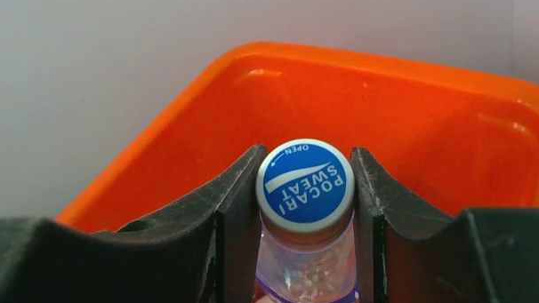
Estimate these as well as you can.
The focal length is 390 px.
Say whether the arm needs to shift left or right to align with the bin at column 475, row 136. right
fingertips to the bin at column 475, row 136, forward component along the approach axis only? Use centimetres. 8.4cm
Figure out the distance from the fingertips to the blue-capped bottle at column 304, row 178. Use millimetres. 36mm
